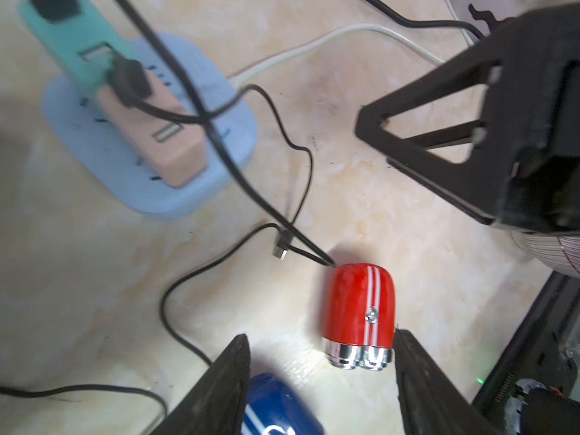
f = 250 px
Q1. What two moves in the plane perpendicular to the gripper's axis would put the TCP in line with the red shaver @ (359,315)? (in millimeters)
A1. To center the red shaver @ (359,315) on the tool axis, the gripper moves 29 mm right and 54 mm down.

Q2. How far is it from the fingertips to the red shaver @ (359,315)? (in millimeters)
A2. The gap is 88 mm.

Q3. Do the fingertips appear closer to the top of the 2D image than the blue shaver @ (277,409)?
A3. Yes.

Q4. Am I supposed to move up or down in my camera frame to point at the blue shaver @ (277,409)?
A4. Move down in the image.

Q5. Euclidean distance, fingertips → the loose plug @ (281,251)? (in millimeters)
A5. 106 mm.

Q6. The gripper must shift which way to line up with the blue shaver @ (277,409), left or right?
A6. Left, I think.

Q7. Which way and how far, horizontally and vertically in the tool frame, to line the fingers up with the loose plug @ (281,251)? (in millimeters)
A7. Move the gripper 30 mm left and 26 mm down.

